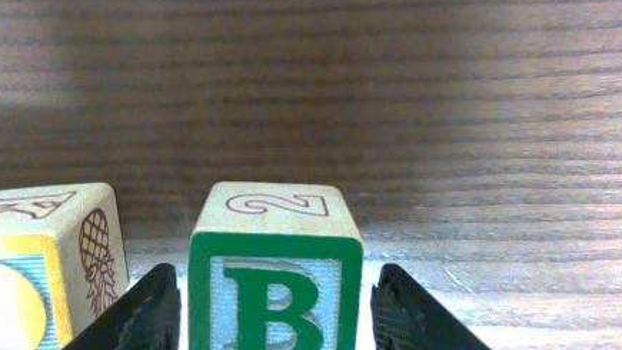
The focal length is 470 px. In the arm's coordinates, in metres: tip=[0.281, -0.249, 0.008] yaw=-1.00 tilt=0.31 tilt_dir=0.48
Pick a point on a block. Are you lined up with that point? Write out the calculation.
Block: pixel (276, 253)
Spot straight below the gripper: (267, 291)
Offset right in the picture: about 0.001 m
Offset up in the picture: about 0.013 m
Picture right, in the arm's axes = (cos(yaw), sin(yaw)) = (cos(-1.00), sin(-1.00)) = (0.540, -0.841)
Picture up, in the arm's axes = (-sin(yaw), cos(yaw)) = (0.841, 0.540)
Move = offset right * picture right + offset up * picture up = 0.001 * (0.540, -0.841) + 0.013 * (0.841, 0.540) = (0.011, 0.006) m
Goal = tip + move = (0.281, -0.249) + (0.011, 0.006) = (0.292, -0.243) m
Length of the move = sqrt(0.011^2 + 0.006^2) = 0.013 m
Lined up (within 0.02 m)? 0.013 < 0.02, so yes
